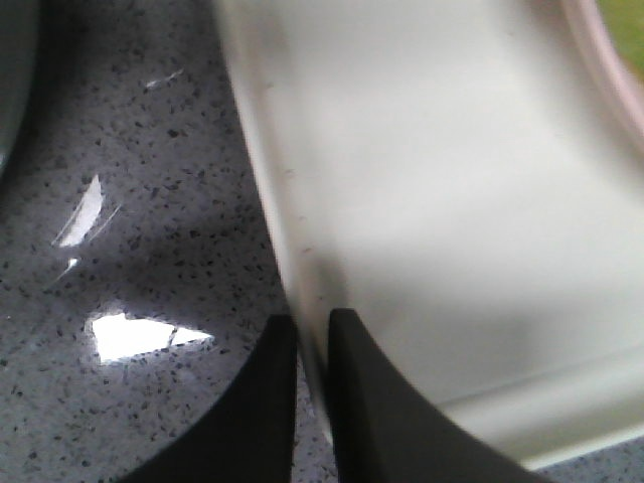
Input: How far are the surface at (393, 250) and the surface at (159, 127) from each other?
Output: 83 mm
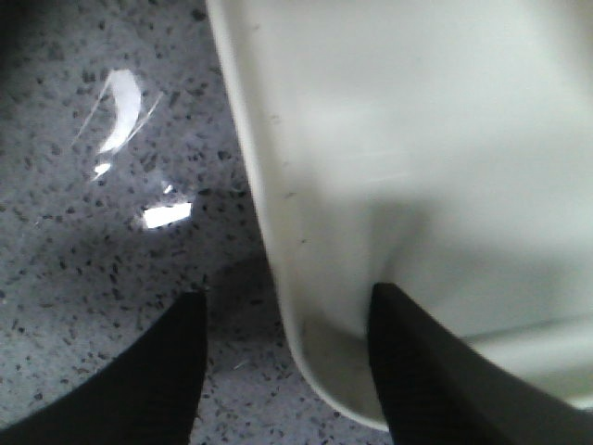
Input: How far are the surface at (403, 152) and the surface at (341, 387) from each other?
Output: 62 mm
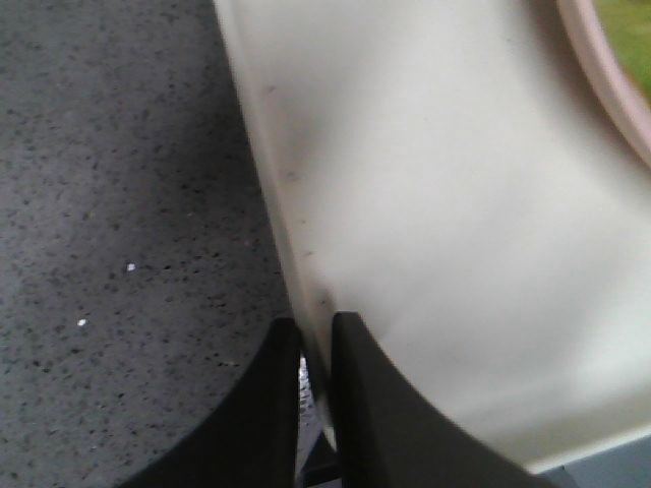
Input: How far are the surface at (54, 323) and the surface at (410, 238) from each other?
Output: 144 mm
